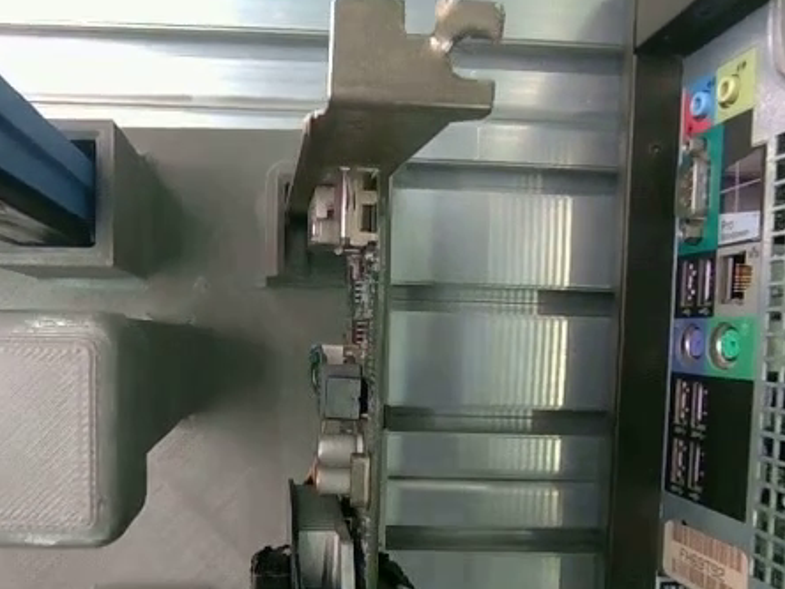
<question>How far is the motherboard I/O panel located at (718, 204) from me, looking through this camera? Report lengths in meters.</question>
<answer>It's about 0.190m away.</answer>
